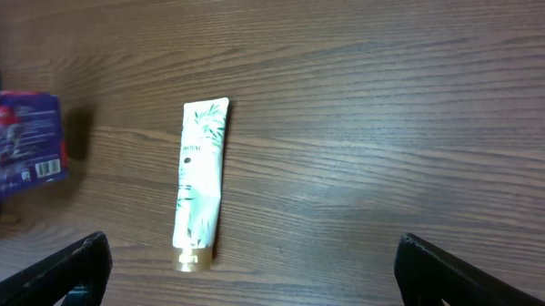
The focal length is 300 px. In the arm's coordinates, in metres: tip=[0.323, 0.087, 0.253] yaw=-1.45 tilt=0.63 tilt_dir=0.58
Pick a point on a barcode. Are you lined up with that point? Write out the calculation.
Barcode: at (47, 170)
Going straight down, the gripper lands at: (322, 198)
Error right in the image ≈ -0.349 m
Error up in the image ≈ 0.032 m
Image right, in the arm's axes = (cos(yaw), sin(yaw)) = (cos(-1.45), sin(-1.45)) = (0.121, -0.993)
Image up, in the arm's axes = (-sin(yaw), cos(yaw)) = (0.993, 0.121)
Move = error right · image right + error up · image up = -0.349 · (0.121, -0.993) + 0.032 · (0.993, 0.121) = (-0.010, 0.350) m
New position = tip + move = (0.323, 0.087) + (-0.010, 0.350) = (0.313, 0.437) m
Length of the move = √((-0.010)² + 0.350²) = 0.350 m
Lined up (within 0.02 m)? 0.350 ≥ 0.02, so no
